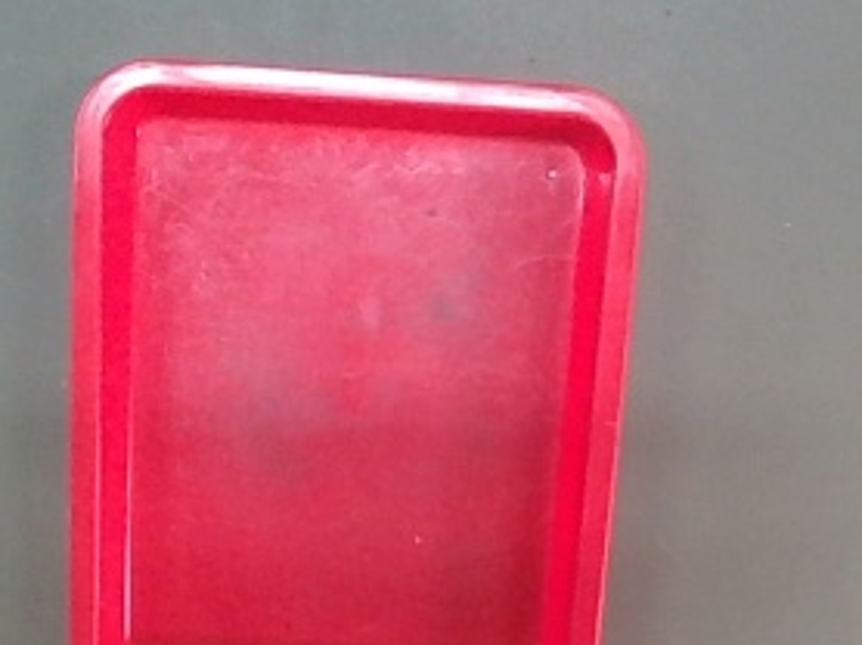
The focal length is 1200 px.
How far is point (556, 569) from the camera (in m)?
0.617
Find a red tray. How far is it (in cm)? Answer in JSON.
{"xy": [355, 283], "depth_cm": 59.3}
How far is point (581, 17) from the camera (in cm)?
57.2
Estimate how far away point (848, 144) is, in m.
0.585
